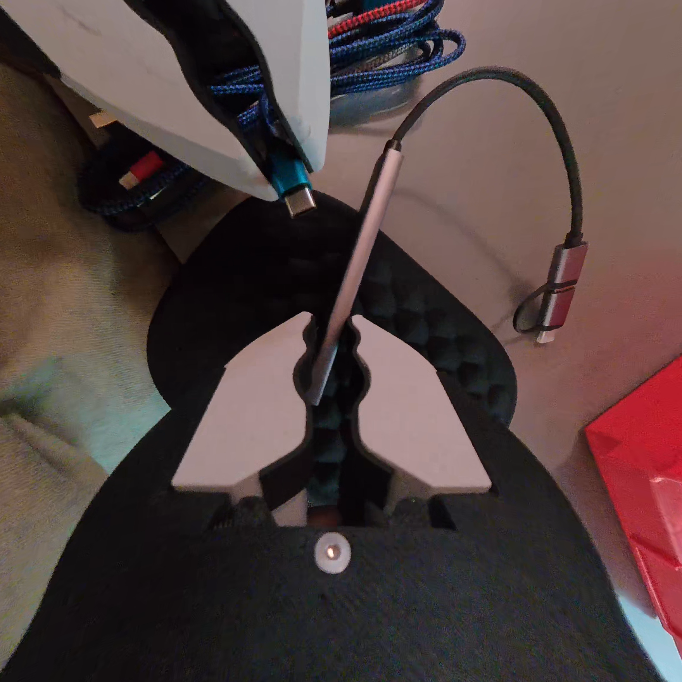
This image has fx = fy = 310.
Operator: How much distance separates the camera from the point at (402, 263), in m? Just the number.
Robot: 0.151
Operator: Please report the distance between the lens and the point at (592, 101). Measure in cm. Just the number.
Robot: 18.8
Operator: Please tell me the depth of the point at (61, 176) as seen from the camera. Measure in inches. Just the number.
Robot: 4.7
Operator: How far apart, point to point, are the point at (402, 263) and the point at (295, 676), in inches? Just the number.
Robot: 5.6
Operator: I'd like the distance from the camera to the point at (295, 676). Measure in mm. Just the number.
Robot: 39
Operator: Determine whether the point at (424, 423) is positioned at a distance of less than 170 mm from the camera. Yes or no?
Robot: Yes
